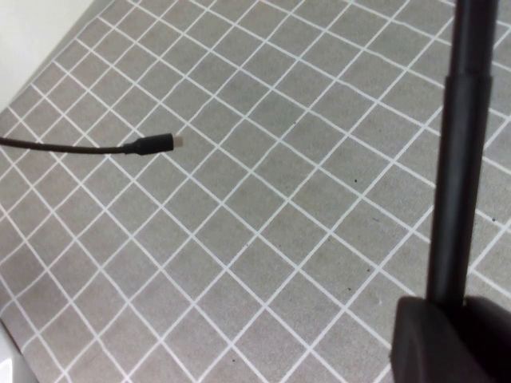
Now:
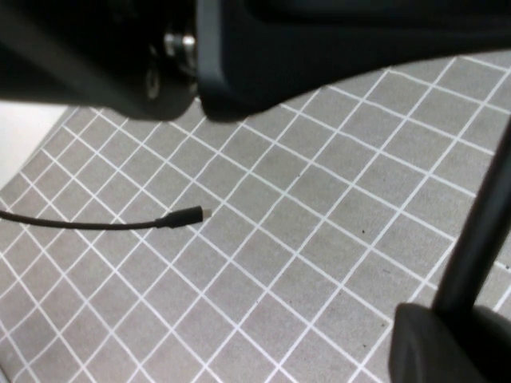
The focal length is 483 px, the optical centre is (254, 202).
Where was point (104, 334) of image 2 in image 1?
[93, 271]
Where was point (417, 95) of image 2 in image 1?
[418, 47]
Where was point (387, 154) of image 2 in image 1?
[385, 105]
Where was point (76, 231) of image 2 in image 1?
[65, 169]
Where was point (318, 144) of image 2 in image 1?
[316, 93]
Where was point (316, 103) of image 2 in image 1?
[317, 49]
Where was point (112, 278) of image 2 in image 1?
[102, 217]
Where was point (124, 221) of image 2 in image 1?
[114, 161]
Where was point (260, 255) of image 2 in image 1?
[252, 200]
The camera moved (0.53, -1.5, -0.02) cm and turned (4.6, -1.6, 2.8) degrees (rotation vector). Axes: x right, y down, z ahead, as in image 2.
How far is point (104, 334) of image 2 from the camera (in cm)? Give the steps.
Match in image 1: (93, 271)
Lens distortion: small
Corrected for the turn = (93, 271) rotated by (-4.6, 1.6, -2.8) degrees = (110, 318)
Shift in y = 318 − 334 = -16 px
Pixels from centre = 318 − 202 = 116 px
Depth = (focal length × move down − pixels from centre × move ahead) ÷ shift = (483 × (-1.5) − 116 × (-0.02)) ÷ (-16) = (-724.5 − (-2.32)) ÷ (-16) = -722.18 ÷ (-16) = 45.1 cm
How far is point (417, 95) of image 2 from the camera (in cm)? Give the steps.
Match in image 1: (418, 47)
Lens distortion: small
Corrected for the turn = (418, 47) rotated by (-4.6, 1.6, -2.8) degrees = (422, 80)
Shift in y = 80 − 95 = -15 px
Pixels from centre = 80 − 202 = -122 px
Depth = (focal length × move down − pixels from centre × move ahead) ÷ shift = (483 × (-1.5) − (-122) × (-0.02)) ÷ (-15) = (-724.5 − 2.44) ÷ (-15) = -726.94 ÷ (-15) = 48.5 cm
